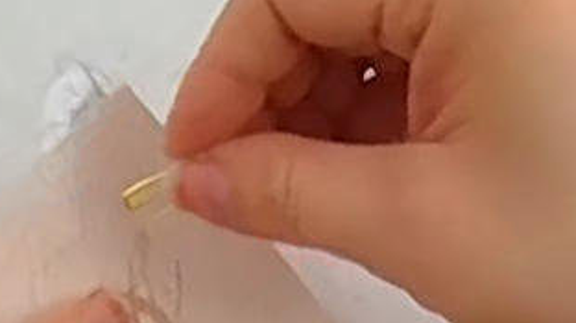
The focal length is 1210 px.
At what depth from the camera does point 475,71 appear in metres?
0.20

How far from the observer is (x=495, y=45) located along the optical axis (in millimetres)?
193

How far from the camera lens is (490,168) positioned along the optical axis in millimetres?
194

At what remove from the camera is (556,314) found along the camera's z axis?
0.20 metres

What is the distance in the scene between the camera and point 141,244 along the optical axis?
10.61 inches

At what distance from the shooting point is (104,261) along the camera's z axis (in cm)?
26.4

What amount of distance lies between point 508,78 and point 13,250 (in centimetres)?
11.5

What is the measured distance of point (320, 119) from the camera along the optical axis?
9.91 inches

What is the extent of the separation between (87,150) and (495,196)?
10.4 cm

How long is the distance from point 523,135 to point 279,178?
49mm

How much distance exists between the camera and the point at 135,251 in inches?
10.58

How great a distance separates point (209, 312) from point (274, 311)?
0.051 feet

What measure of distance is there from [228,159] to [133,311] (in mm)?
56

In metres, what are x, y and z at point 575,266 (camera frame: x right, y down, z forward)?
(0.046, 0.017, 0.192)

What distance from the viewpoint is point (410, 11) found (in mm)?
202

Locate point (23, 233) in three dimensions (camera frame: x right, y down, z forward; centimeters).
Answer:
(-5.5, 1.5, 25.5)

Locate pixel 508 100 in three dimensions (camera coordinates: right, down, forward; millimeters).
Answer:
(35, -10, 192)
